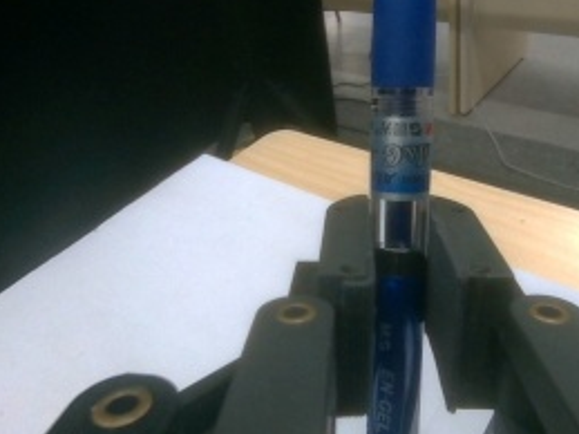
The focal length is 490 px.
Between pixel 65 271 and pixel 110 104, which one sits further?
pixel 110 104

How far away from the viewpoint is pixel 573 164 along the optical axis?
1.376 m

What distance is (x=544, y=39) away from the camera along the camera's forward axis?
6.696ft

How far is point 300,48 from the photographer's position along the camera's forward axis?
123.6 centimetres

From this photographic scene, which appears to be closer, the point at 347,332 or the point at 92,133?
the point at 347,332

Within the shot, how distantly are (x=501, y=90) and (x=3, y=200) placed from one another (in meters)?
1.646

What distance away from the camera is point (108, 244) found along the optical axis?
1.325ft

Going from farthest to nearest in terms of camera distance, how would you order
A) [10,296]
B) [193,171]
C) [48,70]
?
[48,70] > [193,171] > [10,296]

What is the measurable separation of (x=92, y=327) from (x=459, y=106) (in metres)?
1.577

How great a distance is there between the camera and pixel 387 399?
0.293 feet

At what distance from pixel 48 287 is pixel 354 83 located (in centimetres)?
180.1

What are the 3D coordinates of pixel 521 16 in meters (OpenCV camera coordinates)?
(0.692, -0.596, 1.349)

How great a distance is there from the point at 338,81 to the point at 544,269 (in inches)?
72.51

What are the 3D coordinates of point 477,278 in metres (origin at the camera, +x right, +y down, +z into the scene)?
(0.028, 0.009, 0.068)

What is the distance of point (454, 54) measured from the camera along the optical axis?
1.530 m

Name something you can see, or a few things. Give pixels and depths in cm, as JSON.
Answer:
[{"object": "blue pen", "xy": [401, 135], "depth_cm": 8.1}]

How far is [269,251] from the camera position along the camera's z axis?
1.182 ft

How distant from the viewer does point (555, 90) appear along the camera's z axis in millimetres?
1707
